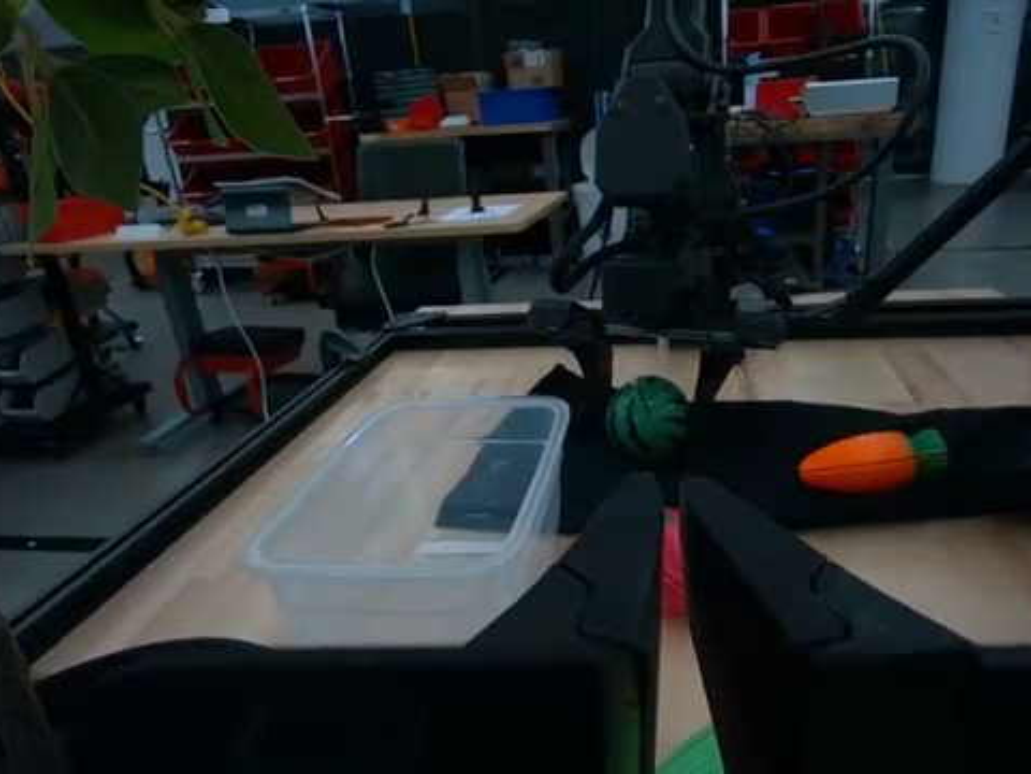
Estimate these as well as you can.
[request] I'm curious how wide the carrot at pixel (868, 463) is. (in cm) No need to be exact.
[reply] Around 4 cm, I'd say.
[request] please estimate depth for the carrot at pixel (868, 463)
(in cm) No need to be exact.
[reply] It's 45 cm away.
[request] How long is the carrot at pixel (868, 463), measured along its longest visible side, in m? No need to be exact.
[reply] I'd put the carrot at pixel (868, 463) at 0.10 m.
